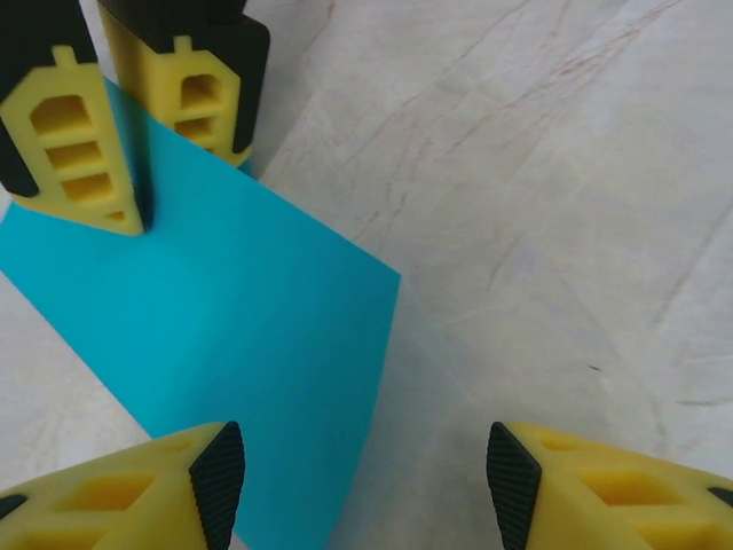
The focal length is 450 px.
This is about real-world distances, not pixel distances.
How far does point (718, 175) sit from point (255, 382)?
0.13 m

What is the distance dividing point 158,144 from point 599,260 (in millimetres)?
120

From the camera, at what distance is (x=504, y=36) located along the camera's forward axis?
0.454 feet

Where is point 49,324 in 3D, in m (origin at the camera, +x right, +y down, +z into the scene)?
(-0.124, 0.019, 0.177)

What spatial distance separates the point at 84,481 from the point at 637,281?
0.391 feet

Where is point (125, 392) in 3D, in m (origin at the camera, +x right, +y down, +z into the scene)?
(-0.079, 0.039, 0.151)

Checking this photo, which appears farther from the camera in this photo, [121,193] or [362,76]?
[362,76]

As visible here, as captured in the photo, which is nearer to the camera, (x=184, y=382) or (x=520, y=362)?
(x=520, y=362)

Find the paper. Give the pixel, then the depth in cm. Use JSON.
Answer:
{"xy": [229, 332], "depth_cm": 12.7}

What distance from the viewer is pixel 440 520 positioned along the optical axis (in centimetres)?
10.9

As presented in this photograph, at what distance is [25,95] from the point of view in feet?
0.28

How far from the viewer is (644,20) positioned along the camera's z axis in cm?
12.4

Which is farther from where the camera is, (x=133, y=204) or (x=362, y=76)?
(x=362, y=76)

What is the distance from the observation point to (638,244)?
109mm

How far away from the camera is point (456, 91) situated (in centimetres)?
13.9

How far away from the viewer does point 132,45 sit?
0.11m

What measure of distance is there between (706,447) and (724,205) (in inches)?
2.18

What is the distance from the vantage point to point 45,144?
0.316ft
